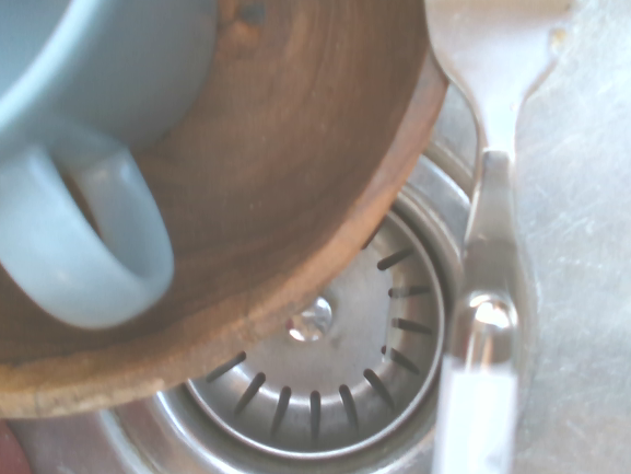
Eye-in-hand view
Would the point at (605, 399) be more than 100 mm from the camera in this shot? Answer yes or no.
Yes

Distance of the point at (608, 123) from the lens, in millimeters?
170 mm, roughly.

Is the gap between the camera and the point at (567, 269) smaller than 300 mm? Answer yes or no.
Yes

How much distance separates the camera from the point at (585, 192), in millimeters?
Approximately 172 mm.

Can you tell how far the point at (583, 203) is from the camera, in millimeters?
The depth is 172 mm.

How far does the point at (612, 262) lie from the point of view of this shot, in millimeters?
173 mm or so.

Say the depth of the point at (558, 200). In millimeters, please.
The camera is 173 mm from the point at (558, 200).

